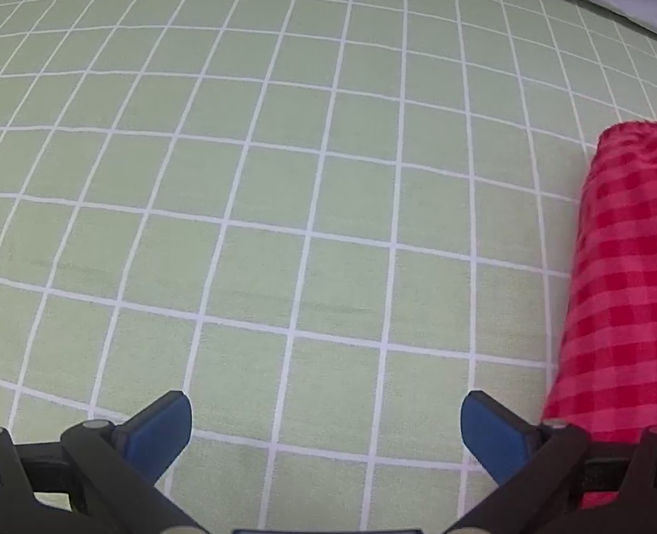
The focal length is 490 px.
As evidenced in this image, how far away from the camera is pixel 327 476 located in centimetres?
16.9

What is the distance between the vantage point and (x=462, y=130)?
0.248 metres

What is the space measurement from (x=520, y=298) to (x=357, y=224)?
81 mm

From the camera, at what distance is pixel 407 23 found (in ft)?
0.941

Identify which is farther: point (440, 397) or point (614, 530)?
point (440, 397)

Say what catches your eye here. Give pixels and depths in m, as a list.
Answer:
- gridded mat (229, 201): 0.217 m

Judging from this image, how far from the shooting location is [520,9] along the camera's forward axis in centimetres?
31.3

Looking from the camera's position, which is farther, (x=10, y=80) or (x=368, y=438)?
(x=10, y=80)

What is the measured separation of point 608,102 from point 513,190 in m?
0.128

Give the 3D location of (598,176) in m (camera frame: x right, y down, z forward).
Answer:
(0.132, -0.045, 0.209)

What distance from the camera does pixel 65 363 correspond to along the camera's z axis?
178 mm

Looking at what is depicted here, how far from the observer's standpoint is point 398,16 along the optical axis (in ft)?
0.951

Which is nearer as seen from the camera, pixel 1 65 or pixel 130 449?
pixel 130 449

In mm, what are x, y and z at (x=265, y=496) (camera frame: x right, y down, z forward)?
(-23, 85, 164)

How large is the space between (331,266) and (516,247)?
0.090 metres

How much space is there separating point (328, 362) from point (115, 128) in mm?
164

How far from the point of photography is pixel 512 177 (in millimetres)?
237

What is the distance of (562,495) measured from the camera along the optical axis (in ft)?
0.239
